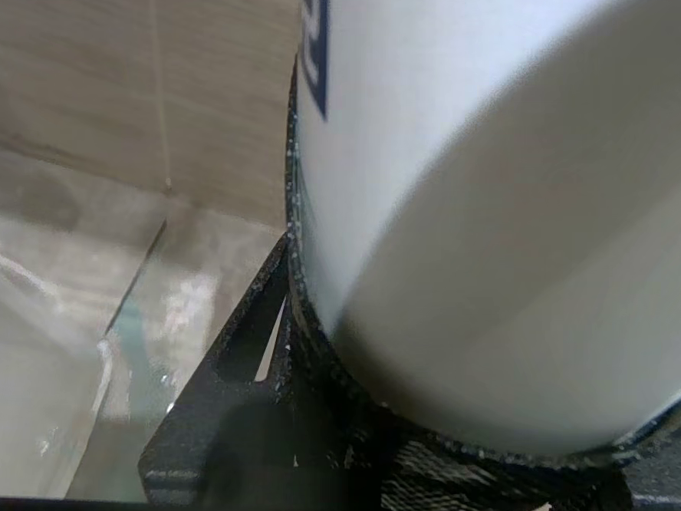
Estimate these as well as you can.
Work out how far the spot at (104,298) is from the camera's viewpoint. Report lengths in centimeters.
38.8 centimeters
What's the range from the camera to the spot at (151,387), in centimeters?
36.1 centimeters
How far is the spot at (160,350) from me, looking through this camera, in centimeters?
37.5 centimeters
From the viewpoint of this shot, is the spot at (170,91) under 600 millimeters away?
yes
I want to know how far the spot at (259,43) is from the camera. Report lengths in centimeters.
30.0 centimeters
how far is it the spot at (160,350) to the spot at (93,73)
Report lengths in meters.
0.204 meters
